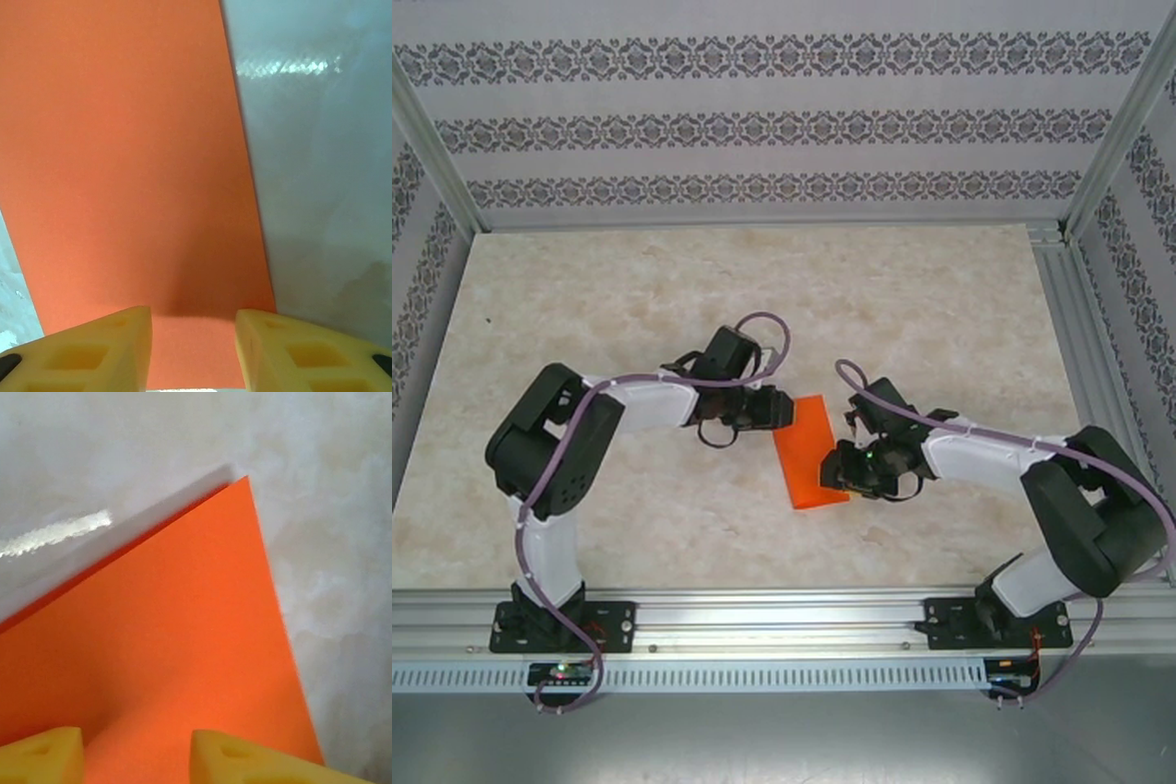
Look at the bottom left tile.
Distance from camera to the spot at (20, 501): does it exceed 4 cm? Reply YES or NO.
YES.
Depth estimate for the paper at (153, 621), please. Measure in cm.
11.1 cm.
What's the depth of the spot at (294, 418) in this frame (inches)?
5.8 in.
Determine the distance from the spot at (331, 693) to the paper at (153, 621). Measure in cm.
9.6 cm.
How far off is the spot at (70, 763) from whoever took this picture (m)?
0.076 m.
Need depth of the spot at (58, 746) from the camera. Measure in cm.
7.7 cm.
